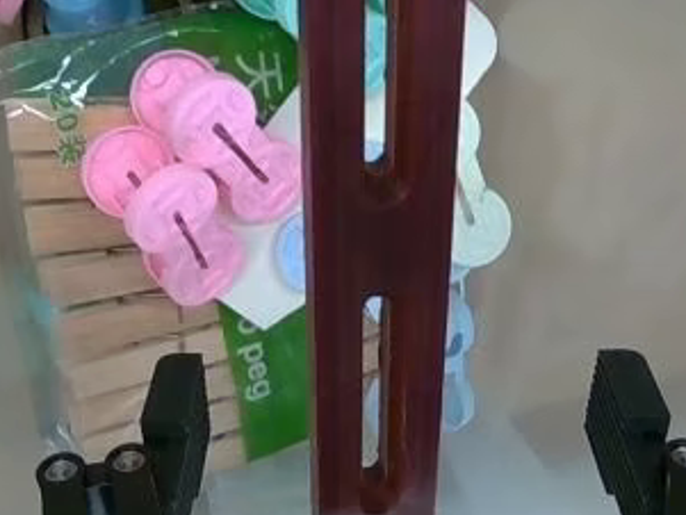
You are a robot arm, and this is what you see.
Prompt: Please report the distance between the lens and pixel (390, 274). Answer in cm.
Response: About 11.4 centimetres

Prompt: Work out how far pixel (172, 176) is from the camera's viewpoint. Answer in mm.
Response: About 216 millimetres

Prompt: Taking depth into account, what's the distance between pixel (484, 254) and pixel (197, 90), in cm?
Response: About 10.0 centimetres

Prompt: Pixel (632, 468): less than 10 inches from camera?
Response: Yes

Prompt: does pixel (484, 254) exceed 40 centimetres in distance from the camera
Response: No

